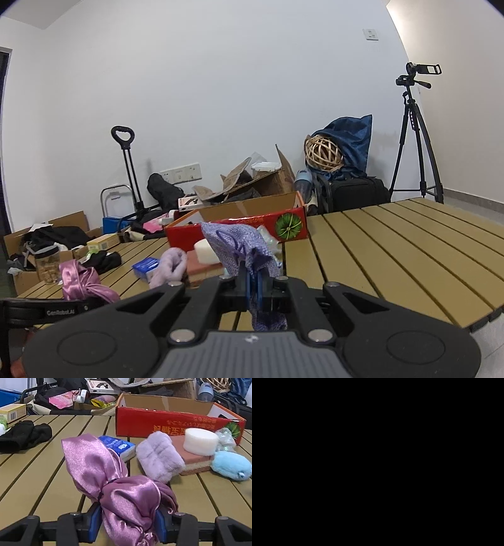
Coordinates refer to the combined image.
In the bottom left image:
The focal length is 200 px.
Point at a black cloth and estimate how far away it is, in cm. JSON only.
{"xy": [23, 436], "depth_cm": 36.6}
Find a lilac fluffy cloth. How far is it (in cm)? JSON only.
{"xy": [160, 456], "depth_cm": 28.9}
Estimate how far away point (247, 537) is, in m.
0.073
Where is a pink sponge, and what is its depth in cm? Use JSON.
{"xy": [194, 458], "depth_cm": 31.6}
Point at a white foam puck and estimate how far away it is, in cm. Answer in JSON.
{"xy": [200, 441], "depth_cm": 31.6}
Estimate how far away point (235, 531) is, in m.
0.080
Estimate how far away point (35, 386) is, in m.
1.096
